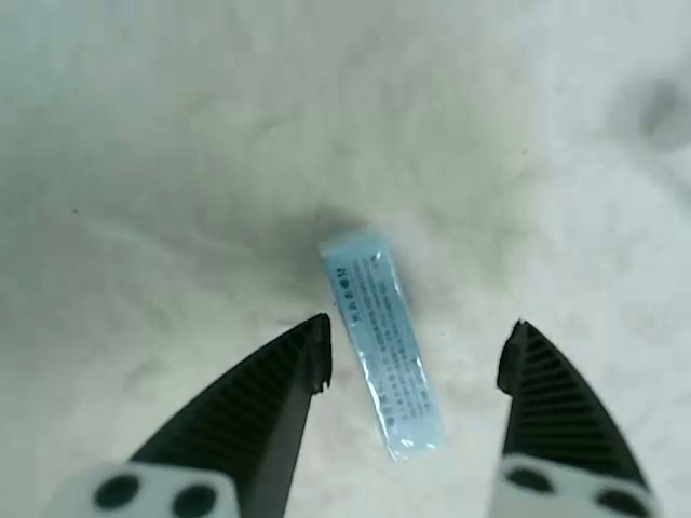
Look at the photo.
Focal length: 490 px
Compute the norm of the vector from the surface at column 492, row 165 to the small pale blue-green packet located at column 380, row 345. Approx. 6.1 cm.
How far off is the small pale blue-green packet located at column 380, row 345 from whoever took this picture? Approx. 13.9 cm.
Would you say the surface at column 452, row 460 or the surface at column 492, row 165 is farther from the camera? The surface at column 452, row 460.
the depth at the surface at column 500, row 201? Approx. 14.1 cm.
